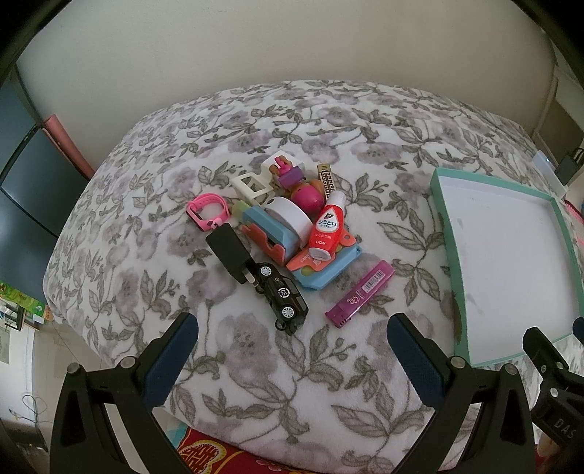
1. Depth-wise, which is further back, the surface at (419,167) or the floral blanket at (256,357)?
[a] the floral blanket at (256,357)
[b] the surface at (419,167)
b
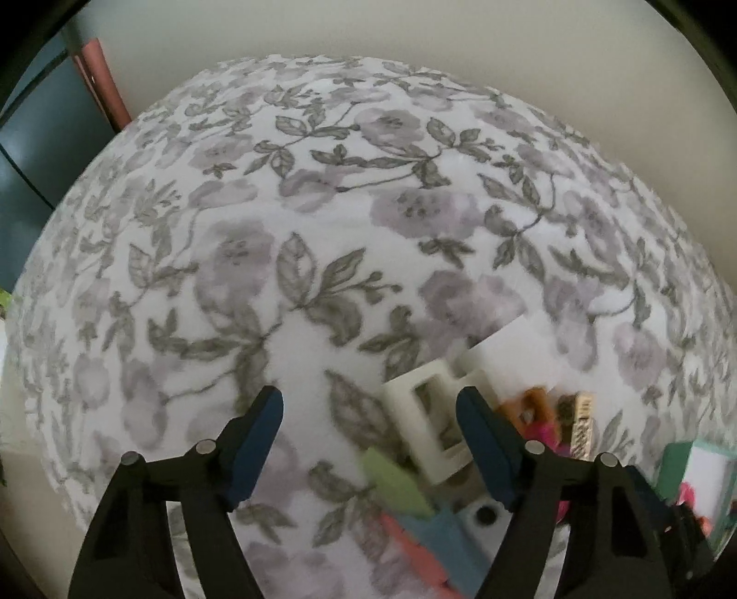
2. Depth-wise, which is further back, the surface at (480,228) or the surface at (257,95)?
[a] the surface at (480,228)
[b] the surface at (257,95)
b
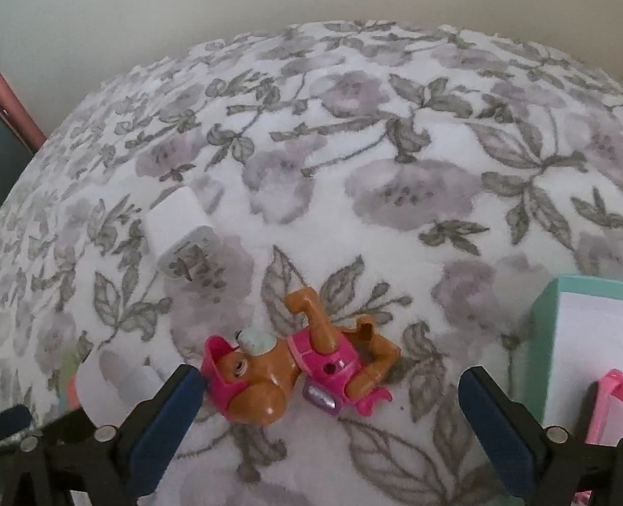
3. Depth-wise, which is further back, the surface at (68,223) or the surface at (438,410)?
[a] the surface at (68,223)
[b] the surface at (438,410)
a
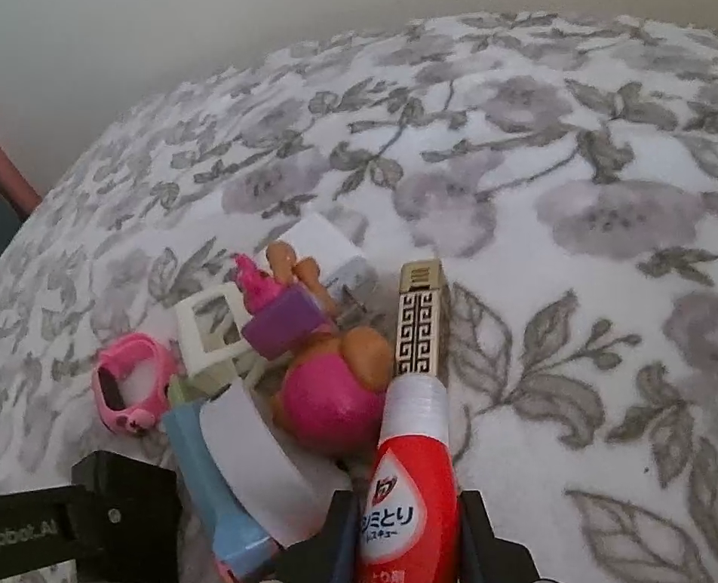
4. Depth-wise, which is further back, the surface at (369,250) or the surface at (266,10)?
[a] the surface at (369,250)
[b] the surface at (266,10)
b
